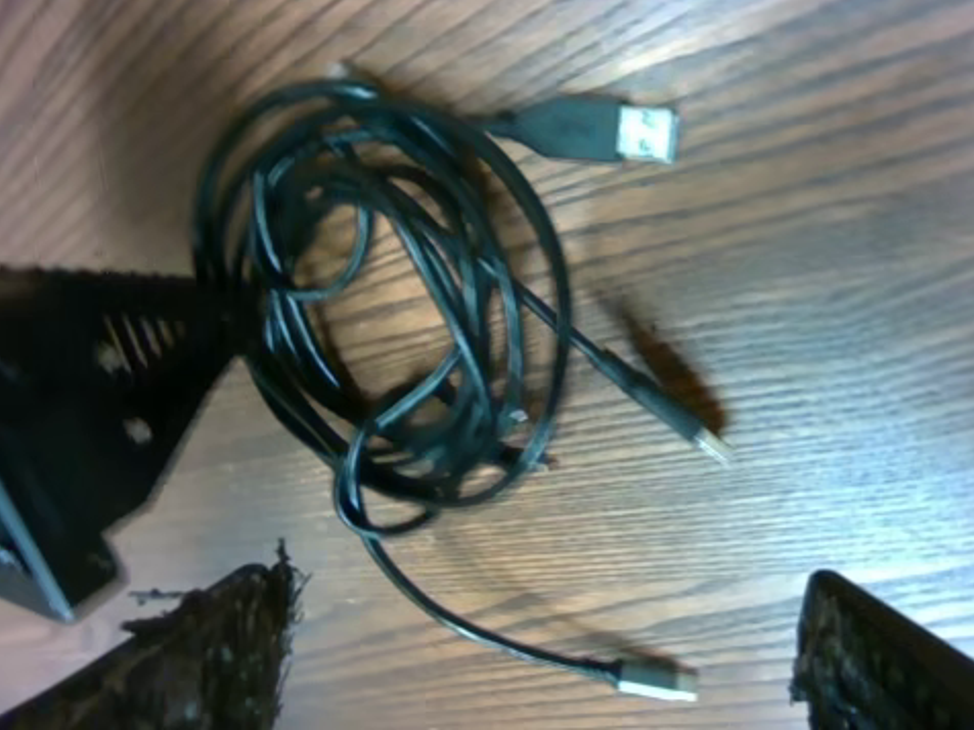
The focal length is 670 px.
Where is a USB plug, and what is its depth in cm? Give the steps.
Location: (578, 127)
Edge pixels: (485, 126), (676, 131)
Size in pixels = √((676 - 485)² + (131 - 126)²) = 191 px
True size ≈ 5.2 cm
Depth = focal length × true size / size in pixels = 670 × 5.2 / 191 = 18.2 cm
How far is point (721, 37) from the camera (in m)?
0.155
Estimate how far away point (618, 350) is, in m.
0.200
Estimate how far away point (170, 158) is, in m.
0.225
